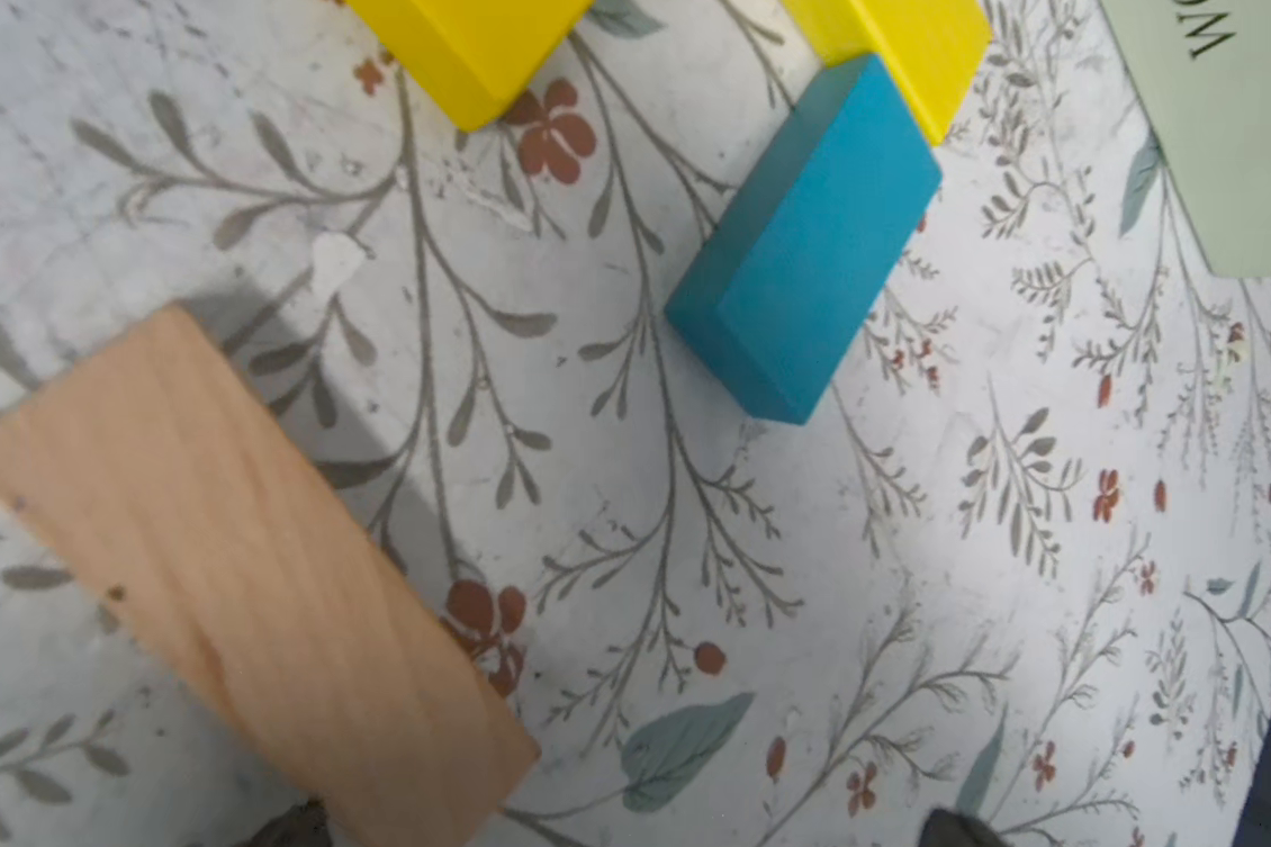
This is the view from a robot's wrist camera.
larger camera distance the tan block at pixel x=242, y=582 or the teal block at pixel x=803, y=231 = The teal block
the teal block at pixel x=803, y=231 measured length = 63 mm
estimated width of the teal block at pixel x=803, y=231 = 33 mm
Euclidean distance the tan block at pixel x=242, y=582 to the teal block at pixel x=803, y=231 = 101 mm
